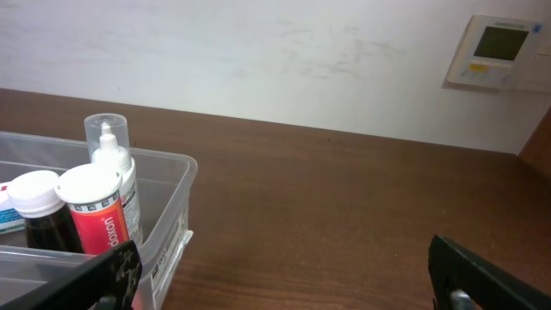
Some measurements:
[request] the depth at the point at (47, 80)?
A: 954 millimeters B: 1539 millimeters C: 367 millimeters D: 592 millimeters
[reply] D
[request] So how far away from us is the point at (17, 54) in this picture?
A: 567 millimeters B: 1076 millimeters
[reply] A
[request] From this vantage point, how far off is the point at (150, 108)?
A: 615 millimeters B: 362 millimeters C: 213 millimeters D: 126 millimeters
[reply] A
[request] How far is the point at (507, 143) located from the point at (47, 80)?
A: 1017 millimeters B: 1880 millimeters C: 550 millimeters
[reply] A
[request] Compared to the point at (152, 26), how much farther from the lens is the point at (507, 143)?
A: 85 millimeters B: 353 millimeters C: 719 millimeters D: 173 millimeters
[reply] A
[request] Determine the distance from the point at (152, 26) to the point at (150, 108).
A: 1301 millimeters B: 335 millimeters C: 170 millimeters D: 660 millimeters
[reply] C
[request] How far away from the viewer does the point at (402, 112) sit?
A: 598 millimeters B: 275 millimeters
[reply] A
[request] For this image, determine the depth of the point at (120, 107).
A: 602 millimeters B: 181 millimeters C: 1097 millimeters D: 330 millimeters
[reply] A
